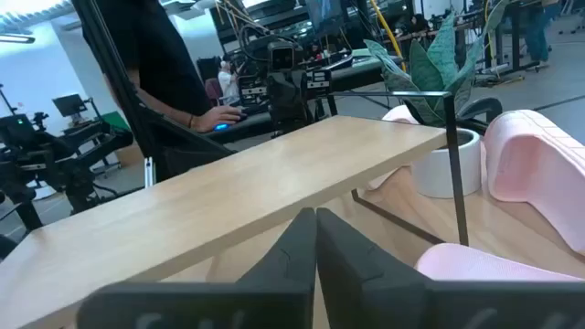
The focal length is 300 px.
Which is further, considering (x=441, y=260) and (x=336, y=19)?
(x=336, y=19)

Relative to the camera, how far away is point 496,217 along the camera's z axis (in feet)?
1.178

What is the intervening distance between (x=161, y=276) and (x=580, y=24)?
24.261 ft

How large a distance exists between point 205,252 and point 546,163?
0.365 m

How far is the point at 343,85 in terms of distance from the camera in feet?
3.350

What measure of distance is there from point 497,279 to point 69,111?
4863mm

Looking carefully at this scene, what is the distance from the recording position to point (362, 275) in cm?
6.0

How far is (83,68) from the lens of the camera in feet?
12.741

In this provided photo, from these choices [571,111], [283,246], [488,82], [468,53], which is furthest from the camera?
[488,82]

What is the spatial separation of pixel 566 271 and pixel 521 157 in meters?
0.135

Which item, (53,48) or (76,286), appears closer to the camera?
(76,286)

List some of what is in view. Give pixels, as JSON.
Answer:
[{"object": "person", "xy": [156, 74]}]

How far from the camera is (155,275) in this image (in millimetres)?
191

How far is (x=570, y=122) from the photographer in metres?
2.434

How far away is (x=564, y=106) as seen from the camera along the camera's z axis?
2.771 metres

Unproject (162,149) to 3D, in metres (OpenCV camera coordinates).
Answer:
(-0.339, -0.048, 0.780)

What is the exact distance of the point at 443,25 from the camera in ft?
1.362

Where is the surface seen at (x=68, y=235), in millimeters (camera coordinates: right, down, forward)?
(-217, 66, 286)
